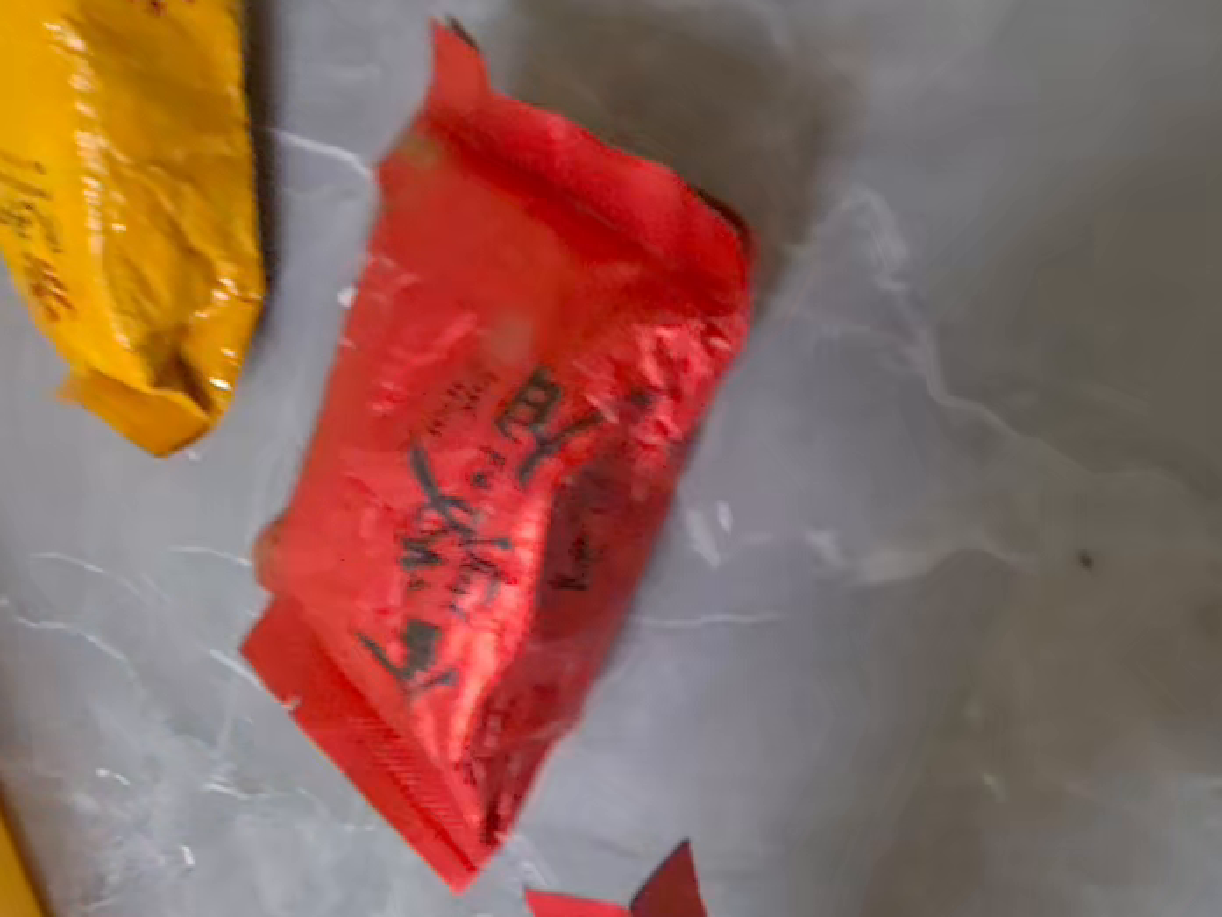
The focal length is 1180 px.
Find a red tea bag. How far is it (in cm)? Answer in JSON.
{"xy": [547, 316], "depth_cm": 13.6}
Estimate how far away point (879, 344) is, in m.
0.144
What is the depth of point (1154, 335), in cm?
12.5
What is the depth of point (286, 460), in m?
0.217
